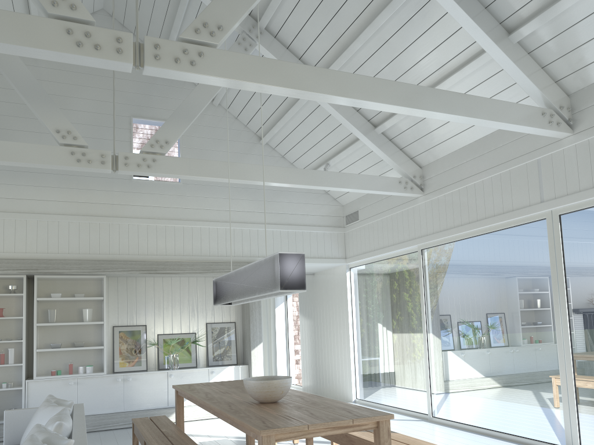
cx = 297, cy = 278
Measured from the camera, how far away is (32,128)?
7283 millimetres

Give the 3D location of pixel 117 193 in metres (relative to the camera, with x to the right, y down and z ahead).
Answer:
(-2.68, -1.27, 7.65)

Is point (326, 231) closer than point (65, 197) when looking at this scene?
No

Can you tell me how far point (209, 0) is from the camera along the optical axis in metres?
6.09

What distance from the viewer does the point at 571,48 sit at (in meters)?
4.55

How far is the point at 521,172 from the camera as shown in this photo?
5.48 metres

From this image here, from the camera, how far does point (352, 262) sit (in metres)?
8.84

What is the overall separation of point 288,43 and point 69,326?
508cm

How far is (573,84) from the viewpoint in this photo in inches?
190

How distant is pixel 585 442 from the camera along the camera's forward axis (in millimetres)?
4828

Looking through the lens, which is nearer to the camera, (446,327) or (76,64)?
(76,64)

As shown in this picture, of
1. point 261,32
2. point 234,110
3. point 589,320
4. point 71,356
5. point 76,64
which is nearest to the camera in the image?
point 76,64

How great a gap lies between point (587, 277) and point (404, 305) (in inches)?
119

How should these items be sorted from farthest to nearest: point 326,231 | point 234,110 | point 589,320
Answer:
1. point 326,231
2. point 234,110
3. point 589,320

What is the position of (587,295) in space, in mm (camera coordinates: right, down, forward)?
(2730, 157, 4808)

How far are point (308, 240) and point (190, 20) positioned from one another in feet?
12.4

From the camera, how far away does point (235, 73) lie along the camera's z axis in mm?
3590

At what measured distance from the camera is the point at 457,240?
6438mm

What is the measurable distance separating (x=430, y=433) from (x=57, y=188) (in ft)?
19.9

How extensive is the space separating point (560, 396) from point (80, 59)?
200 inches

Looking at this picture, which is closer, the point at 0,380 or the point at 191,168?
the point at 191,168

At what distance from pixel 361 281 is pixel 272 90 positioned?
17.4 feet

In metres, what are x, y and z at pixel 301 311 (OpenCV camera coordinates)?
(0.09, 0.70, 10.89)
